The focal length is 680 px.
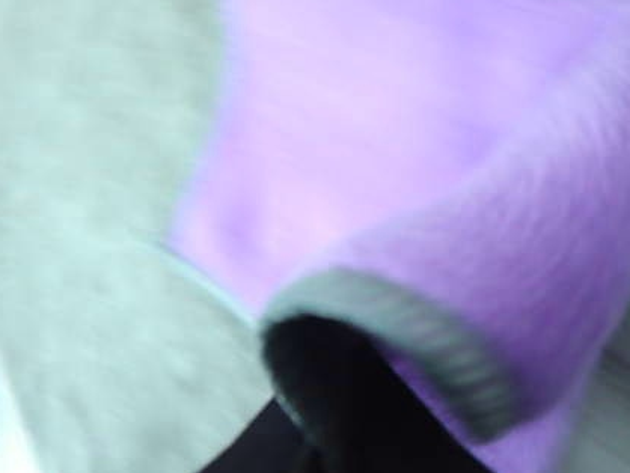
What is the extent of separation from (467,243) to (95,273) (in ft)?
0.842

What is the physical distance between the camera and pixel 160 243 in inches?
10.89

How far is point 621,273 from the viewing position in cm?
11.0

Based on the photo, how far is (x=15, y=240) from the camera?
0.410m

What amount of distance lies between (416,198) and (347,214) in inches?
0.92

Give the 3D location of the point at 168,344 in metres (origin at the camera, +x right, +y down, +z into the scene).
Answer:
(-0.056, 0.041, 0.268)

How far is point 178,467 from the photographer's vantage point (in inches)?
10.10

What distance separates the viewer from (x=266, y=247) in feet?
0.670

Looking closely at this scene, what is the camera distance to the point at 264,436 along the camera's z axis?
3.55 inches

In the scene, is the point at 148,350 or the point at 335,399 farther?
the point at 148,350

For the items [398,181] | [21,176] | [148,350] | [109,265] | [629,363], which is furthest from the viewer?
[21,176]

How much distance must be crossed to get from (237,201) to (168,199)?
0.228 ft

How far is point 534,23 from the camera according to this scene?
136 millimetres

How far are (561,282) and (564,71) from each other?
1.92 inches

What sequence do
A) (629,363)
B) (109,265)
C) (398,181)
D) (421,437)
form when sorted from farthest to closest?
(109,265) → (398,181) → (629,363) → (421,437)

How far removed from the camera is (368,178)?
0.173 meters

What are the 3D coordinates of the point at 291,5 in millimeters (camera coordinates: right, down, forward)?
(-6, -63, 184)

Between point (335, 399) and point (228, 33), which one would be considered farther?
point (228, 33)

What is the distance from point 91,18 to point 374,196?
239 millimetres

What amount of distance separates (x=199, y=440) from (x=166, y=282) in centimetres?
6.2

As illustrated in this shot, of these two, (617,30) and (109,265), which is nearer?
(617,30)

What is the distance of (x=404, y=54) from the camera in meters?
0.161

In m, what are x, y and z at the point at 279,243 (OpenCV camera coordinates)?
(-0.010, 0.002, 0.200)
